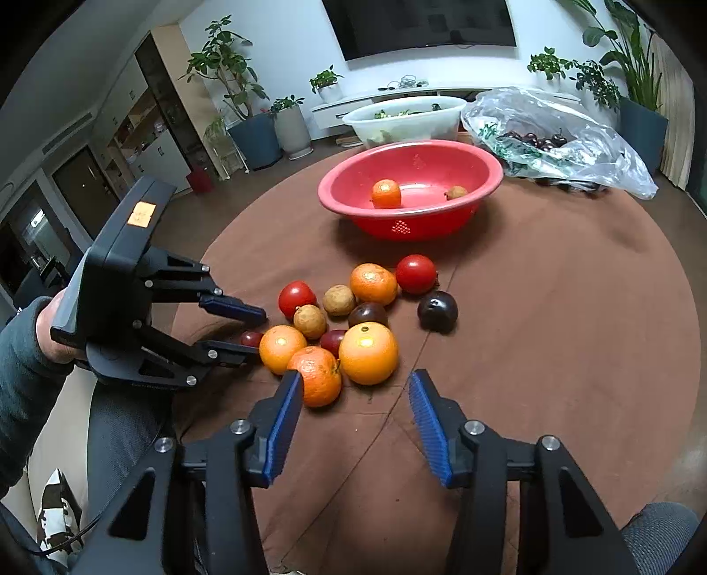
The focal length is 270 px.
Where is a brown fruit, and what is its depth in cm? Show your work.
Position in the image: (340, 300)
Endpoints: (327, 312), (350, 289)
Span in the image = sqrt((350 - 327)^2 + (312 - 289)^2) = 33 px
Physical span ≈ 2.5 cm
Distance from the camera = focal length * physical span / span in the image = 270 * 2.5 / 33 = 20.5 cm
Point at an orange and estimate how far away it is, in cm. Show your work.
Position in the image: (369, 346)
Endpoints: (368, 322), (368, 385)
Span in the image = 385 - 322 = 63 px
Physical span ≈ 3.8 cm
Distance from the camera = focal length * physical span / span in the image = 270 * 3.8 / 63 = 16.3 cm
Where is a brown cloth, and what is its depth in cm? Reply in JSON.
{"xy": [575, 340], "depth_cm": 14.6}
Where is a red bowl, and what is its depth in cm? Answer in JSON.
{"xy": [425, 168], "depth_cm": 31.2}
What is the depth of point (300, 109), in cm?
187.3
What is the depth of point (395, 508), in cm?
12.0
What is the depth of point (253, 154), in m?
2.137
